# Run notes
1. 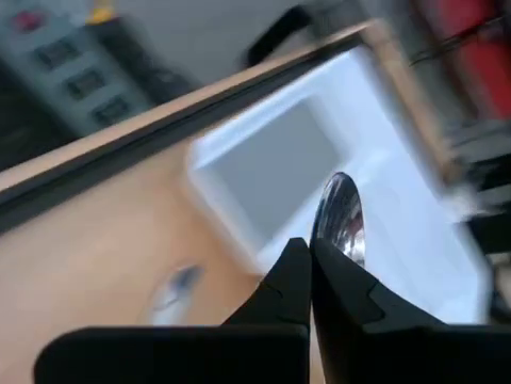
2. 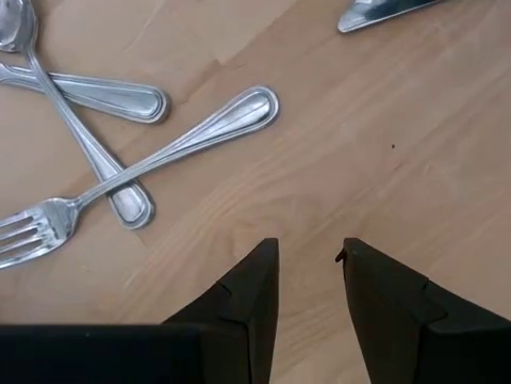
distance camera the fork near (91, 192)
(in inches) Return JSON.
{"result_in": 7.5}
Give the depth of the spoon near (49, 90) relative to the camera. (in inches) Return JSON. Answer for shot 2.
{"result_in": 7.7}
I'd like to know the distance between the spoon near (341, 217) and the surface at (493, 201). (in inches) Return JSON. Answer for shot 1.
{"result_in": 20.9}
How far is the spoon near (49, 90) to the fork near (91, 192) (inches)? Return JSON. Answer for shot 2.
{"result_in": 2.4}
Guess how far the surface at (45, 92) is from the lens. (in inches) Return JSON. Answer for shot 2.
{"result_in": 7.8}
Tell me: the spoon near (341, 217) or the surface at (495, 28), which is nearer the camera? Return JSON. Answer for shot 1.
{"result": "spoon near (341, 217)"}
